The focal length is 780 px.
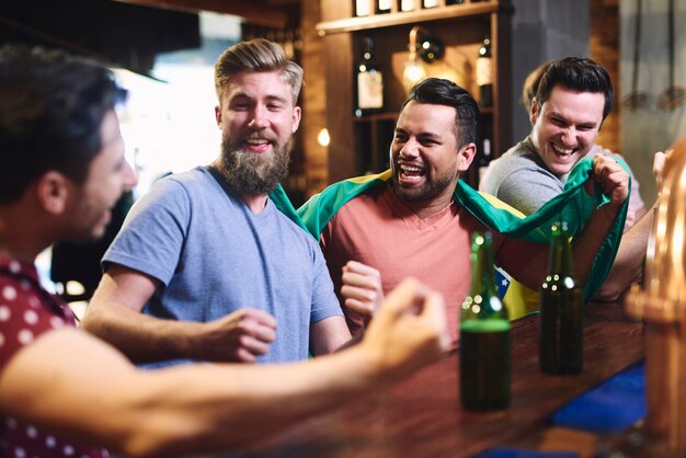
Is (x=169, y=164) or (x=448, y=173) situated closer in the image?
(x=448, y=173)

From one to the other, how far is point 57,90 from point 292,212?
1219 millimetres

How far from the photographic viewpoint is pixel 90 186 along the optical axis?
111 centimetres

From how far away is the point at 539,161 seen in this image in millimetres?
2906

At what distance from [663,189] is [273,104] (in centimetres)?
132

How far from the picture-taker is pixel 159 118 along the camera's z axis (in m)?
7.53

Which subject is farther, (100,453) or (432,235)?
(432,235)

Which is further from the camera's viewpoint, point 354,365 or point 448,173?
point 448,173

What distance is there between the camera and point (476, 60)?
4.30 meters

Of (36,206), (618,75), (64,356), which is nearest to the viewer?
(64,356)

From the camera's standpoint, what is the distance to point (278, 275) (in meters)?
2.07

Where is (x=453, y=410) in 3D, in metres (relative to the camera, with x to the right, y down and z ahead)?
(0.17, 0.28, 1.20)

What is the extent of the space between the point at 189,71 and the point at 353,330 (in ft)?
19.0

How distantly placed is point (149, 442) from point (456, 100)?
75.4 inches

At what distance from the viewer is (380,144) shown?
476cm

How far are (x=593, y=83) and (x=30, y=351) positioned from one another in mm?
2381

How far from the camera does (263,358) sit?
2004 millimetres

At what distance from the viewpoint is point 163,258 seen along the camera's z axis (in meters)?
1.87

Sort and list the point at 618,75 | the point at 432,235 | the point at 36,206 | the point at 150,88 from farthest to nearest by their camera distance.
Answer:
the point at 150,88 → the point at 618,75 → the point at 432,235 → the point at 36,206

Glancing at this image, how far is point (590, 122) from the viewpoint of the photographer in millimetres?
2844

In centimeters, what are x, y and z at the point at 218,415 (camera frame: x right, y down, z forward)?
(-14, 21, 87)

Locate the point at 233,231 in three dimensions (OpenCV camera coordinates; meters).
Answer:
(-0.28, 0.01, 2.02)

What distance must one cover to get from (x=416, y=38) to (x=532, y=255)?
223cm
